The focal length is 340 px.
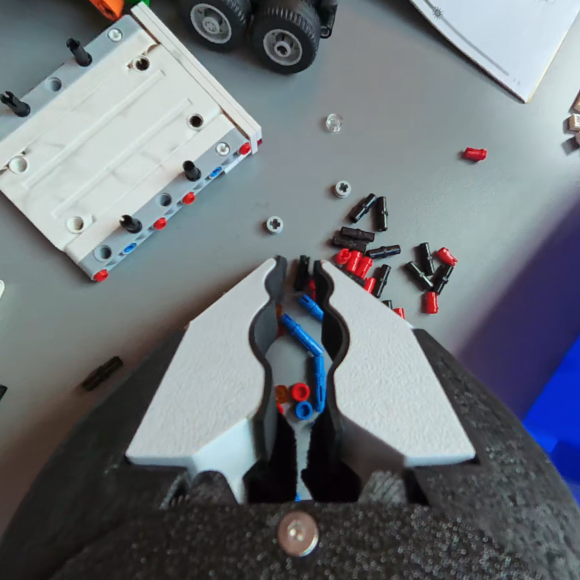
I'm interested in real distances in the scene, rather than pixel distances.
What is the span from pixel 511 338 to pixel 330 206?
11.1 cm

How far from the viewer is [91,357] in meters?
0.143

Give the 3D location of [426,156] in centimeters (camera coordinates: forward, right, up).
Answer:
(17.4, 7.1, 6.9)

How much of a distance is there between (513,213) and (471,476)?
16.2 cm

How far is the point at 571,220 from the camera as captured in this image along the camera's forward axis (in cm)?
17.8

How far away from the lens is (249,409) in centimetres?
7.2

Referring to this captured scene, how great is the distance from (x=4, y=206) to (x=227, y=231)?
0.091 metres

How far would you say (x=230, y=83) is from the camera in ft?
0.547

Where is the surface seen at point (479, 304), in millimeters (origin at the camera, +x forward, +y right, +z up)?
(165, 95, -7)

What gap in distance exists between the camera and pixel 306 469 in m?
0.146

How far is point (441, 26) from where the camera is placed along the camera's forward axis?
179 mm

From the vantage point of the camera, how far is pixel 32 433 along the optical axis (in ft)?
0.447

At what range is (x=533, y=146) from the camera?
0.182 metres

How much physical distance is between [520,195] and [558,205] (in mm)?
23

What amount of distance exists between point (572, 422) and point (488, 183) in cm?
11.8

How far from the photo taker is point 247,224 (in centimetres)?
15.8

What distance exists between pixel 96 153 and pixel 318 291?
0.350 ft

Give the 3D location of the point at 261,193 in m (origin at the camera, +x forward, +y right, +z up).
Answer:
(0.161, -0.013, 0.045)
